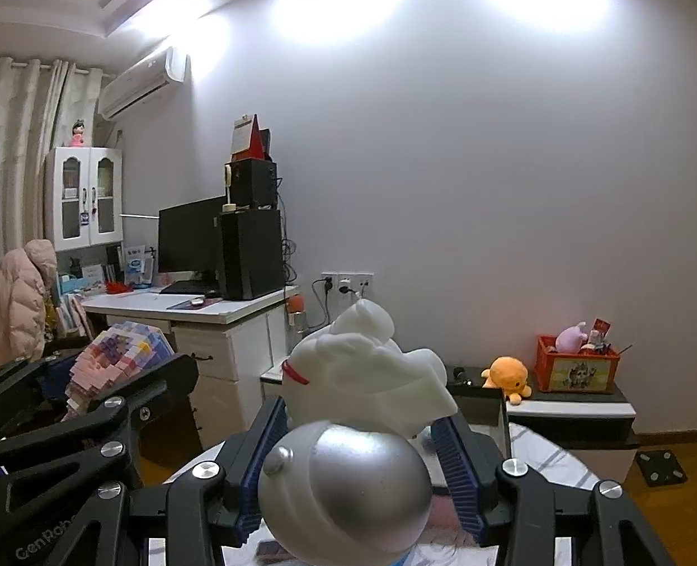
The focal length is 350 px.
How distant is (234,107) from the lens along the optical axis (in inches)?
63.12

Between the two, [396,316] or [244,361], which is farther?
[396,316]

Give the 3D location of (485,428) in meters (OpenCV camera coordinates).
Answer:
(0.198, 0.206, 0.437)

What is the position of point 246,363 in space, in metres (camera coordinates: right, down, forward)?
(-0.384, 0.296, 1.236)

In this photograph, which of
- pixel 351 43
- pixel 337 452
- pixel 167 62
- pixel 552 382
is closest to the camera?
pixel 337 452

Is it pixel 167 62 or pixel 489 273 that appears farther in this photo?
pixel 167 62

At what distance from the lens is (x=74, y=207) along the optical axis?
5.487 feet

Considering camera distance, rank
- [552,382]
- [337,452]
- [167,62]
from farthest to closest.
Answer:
[167,62], [552,382], [337,452]

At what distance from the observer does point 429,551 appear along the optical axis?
240mm

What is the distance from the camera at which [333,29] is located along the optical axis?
4.452 ft

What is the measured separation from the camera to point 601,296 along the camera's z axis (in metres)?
1.153

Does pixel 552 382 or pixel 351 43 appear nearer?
pixel 552 382

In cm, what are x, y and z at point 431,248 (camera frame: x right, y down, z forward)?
(33.7, -14.4, 138.0)

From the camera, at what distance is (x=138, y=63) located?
1.622 meters

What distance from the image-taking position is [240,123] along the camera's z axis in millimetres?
1340

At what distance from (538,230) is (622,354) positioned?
0.680m

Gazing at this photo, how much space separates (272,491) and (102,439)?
0.057m

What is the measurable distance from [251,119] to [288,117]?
24.7 centimetres

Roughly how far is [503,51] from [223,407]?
1876 mm

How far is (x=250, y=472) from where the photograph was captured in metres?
0.070

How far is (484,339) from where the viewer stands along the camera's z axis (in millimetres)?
1358

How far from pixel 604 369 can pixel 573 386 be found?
14.1cm

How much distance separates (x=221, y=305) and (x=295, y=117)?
0.927 meters
